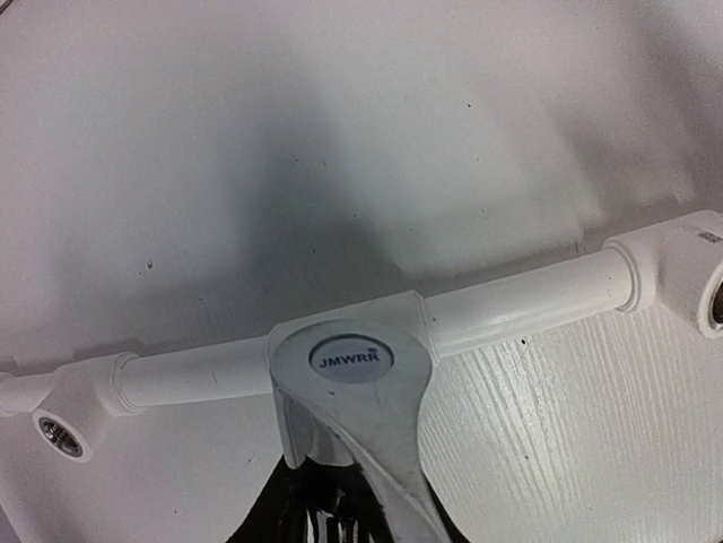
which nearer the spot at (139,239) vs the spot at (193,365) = the spot at (193,365)
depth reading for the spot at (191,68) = 188 mm
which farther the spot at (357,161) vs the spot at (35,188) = the spot at (35,188)
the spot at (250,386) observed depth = 156 mm
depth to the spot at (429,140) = 167 mm
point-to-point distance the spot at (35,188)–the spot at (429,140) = 268 mm
